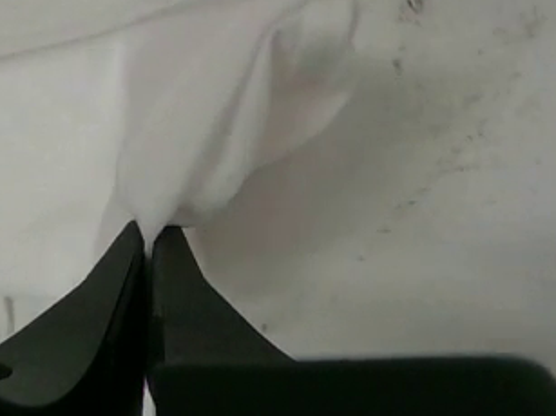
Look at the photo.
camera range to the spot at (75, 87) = 26.9 centimetres
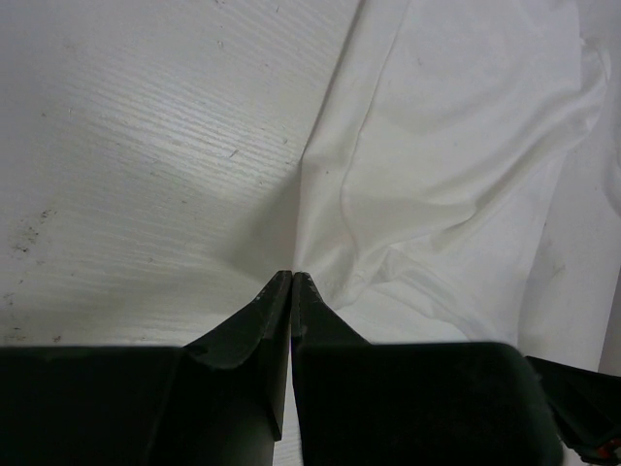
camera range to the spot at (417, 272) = 26.5 centimetres
